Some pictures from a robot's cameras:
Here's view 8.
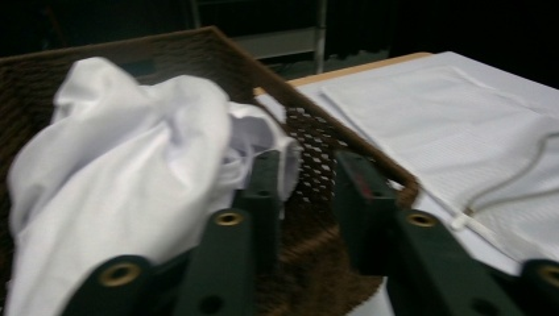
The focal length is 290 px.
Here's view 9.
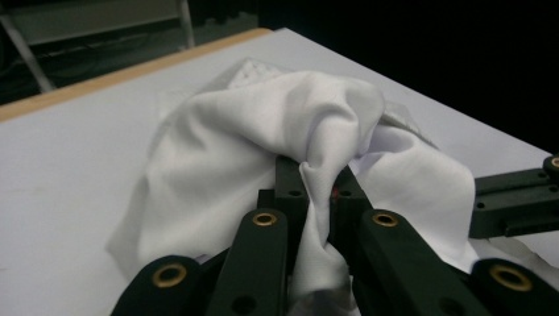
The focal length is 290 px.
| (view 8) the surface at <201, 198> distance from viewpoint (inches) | 6.9 |
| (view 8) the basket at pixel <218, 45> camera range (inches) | 15.1 |
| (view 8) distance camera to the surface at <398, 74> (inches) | 21.7 |
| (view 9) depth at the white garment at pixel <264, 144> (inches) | 4.6 |
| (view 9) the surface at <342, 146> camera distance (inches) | 3.6 |
